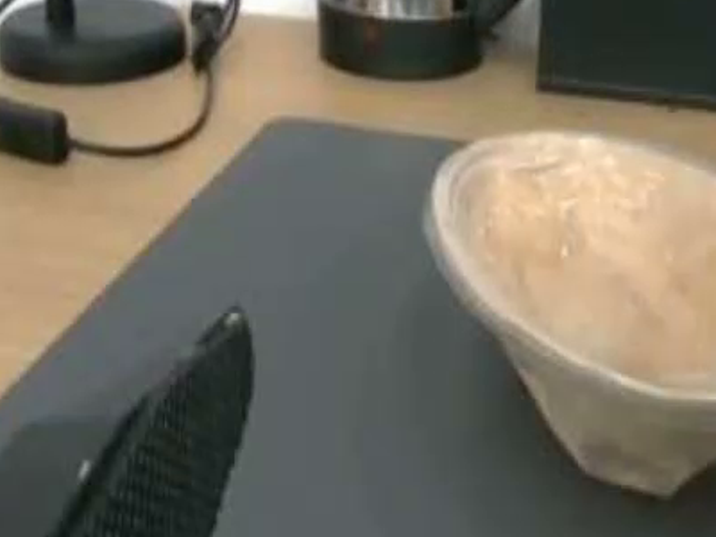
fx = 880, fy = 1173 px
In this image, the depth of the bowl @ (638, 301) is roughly 392 mm.
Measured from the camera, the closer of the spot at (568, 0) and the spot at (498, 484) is the spot at (498, 484).
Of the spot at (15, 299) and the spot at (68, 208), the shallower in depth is the spot at (15, 299).
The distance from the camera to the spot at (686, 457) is 285 mm.
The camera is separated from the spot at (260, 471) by 338 mm.
